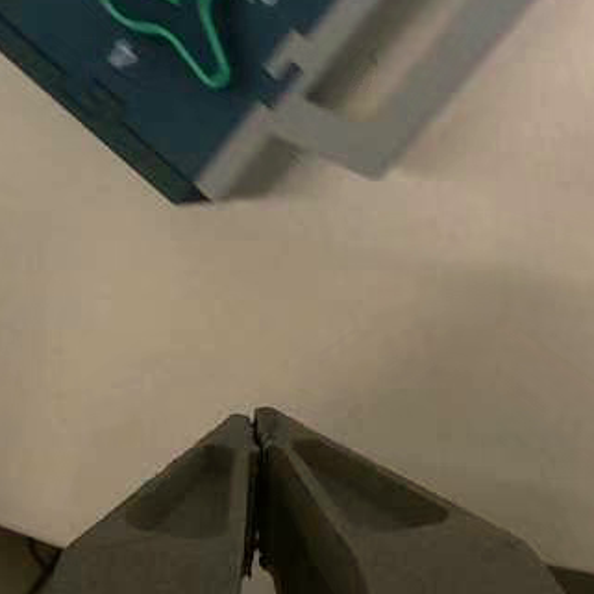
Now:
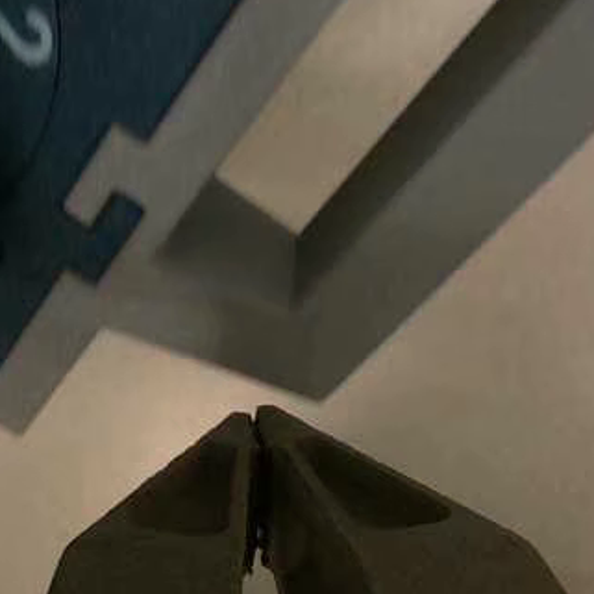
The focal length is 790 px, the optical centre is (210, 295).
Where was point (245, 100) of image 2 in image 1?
[351, 20]
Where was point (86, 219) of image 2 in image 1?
[274, 75]
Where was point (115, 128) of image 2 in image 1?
[292, 30]
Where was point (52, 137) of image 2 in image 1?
[266, 35]
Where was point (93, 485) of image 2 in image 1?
[218, 394]
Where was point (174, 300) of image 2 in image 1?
[308, 118]
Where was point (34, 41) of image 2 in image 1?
out of view
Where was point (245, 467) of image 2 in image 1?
on the gripper
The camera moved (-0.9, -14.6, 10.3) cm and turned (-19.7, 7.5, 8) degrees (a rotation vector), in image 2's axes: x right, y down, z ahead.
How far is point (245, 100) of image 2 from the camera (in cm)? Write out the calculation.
In image 1: (351, 20)
Lens distortion: small
Without the rotation = (351, 20) rotated by (19.7, -7.5, -8) degrees = (195, -349)
Parallax in y = -349 − 100 = -449 px
Pixels from centre = -349 − 295 = -644 px
Depth = (focal length × move down − pixels from centre × move ahead) ÷ parallax = (790 × (-14.6) − (-644) × 10.3) ÷ (-449) = (-11534 − (-6633.2)) ÷ (-449) = -4900.8 ÷ (-449) = 10.9 cm
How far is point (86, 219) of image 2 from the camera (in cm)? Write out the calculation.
In image 1: (274, 75)
Lens distortion: small
Without the rotation = (274, 75) rotated by (19.7, -7.5, -8) degrees = (113, -264)
Parallax in y = -264 − 219 = -483 px
Pixels from centre = -264 − 295 = -559 px
Depth = (focal length × move down − pixels from centre × move ahead) ÷ parallax = (790 × (-14.6) − (-559) × 10.3) ÷ (-483) = (-11534 − (-5757.7)) ÷ (-483) = -5776.3 ÷ (-483) = 12.0 cm
